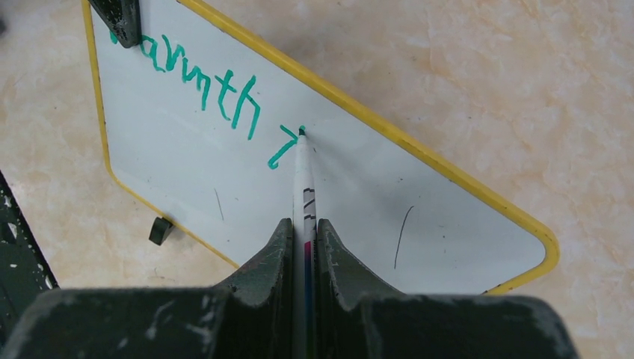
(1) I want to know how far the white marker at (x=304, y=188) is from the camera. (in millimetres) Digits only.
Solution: 145
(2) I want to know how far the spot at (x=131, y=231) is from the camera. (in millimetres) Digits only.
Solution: 330
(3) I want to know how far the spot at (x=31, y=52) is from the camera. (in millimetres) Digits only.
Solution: 341
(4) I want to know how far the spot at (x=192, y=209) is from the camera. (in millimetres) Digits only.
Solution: 279
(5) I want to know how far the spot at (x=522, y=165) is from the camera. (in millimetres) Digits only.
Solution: 342
